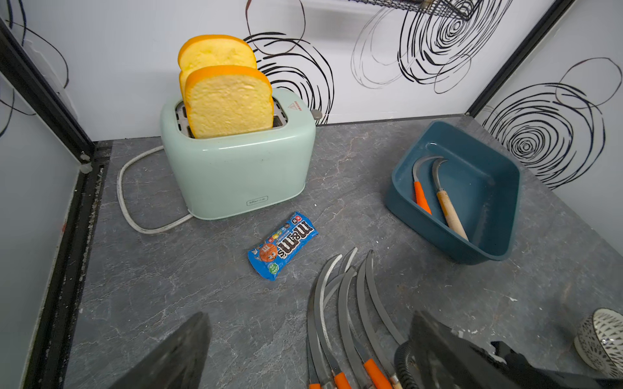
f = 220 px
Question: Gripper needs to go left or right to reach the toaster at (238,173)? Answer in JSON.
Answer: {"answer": "left"}

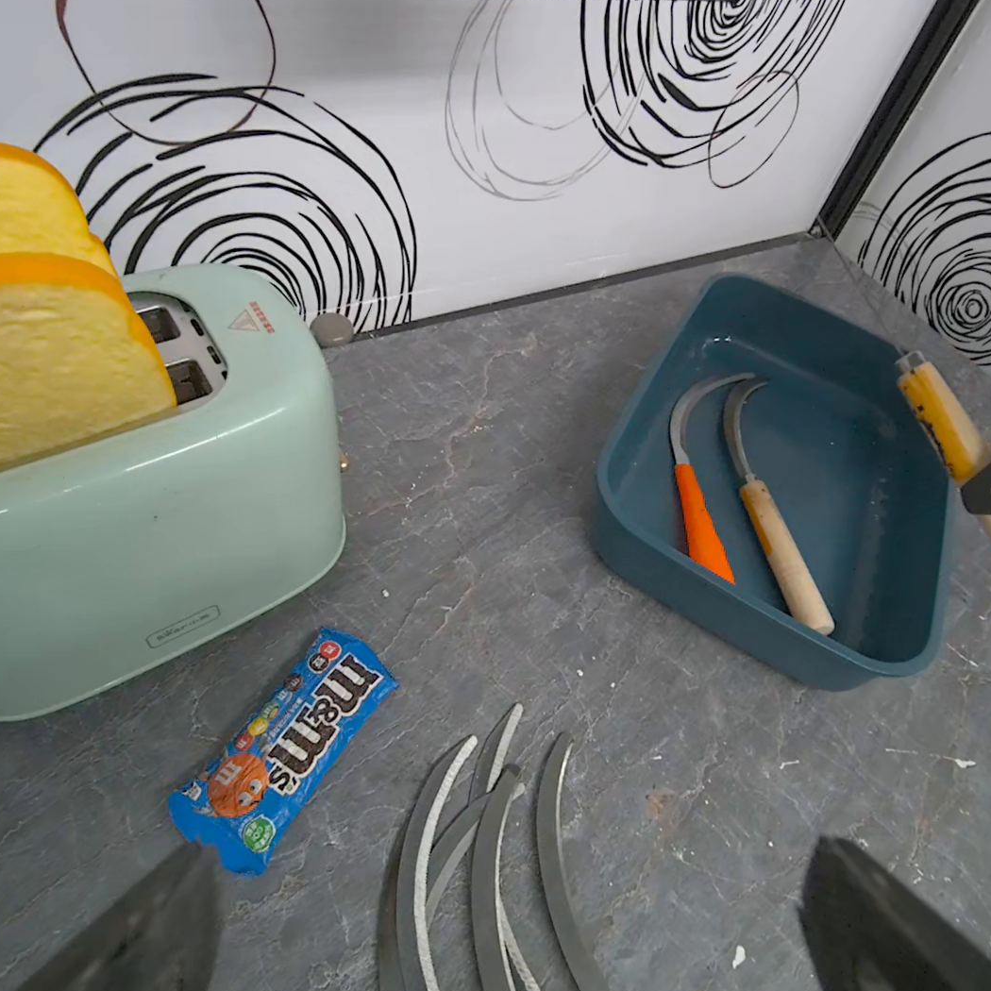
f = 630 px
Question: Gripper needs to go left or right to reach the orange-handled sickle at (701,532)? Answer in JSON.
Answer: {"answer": "right"}

